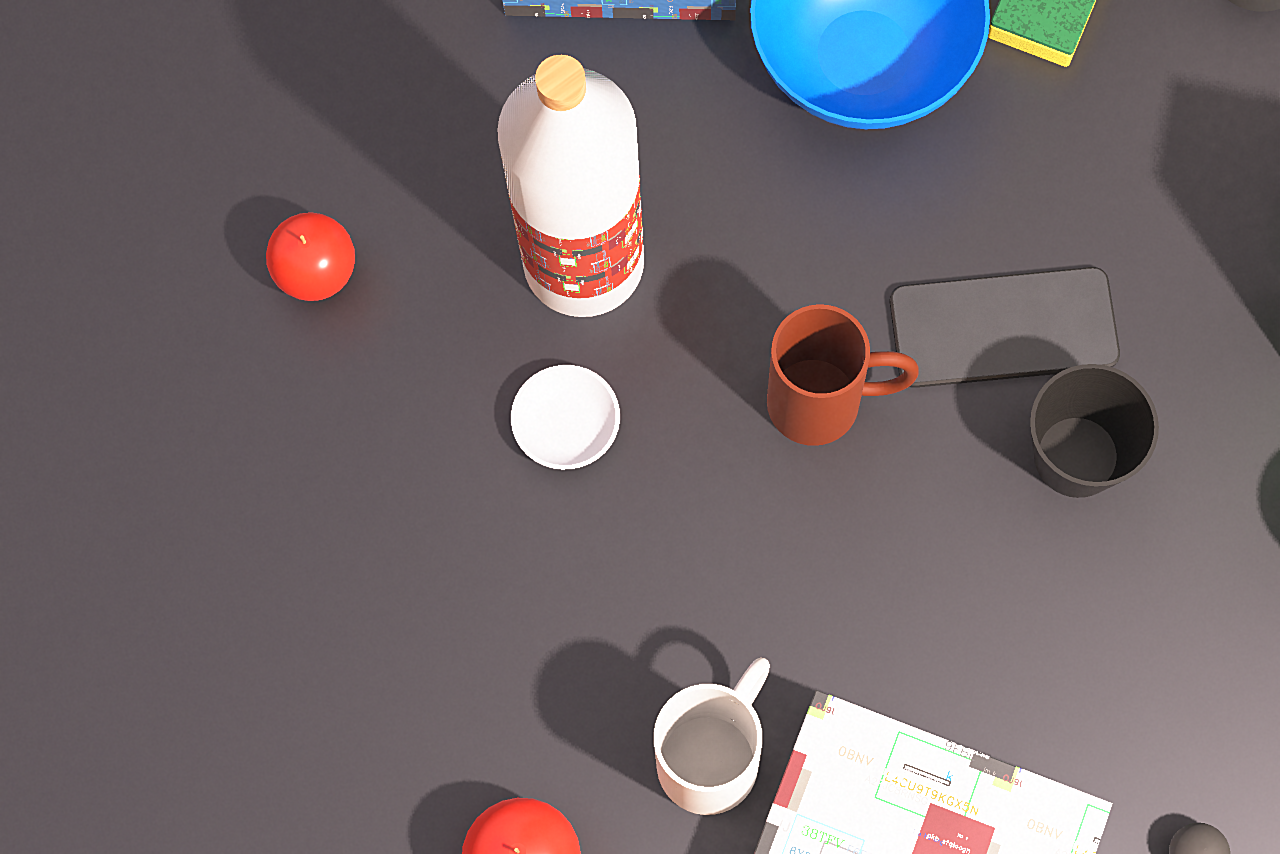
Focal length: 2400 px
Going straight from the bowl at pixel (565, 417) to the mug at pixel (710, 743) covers 0.25 meters.
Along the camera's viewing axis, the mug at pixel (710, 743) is 1.63 meters out.
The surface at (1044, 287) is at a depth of 1.72 meters.
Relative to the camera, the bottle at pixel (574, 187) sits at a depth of 1.50 meters.
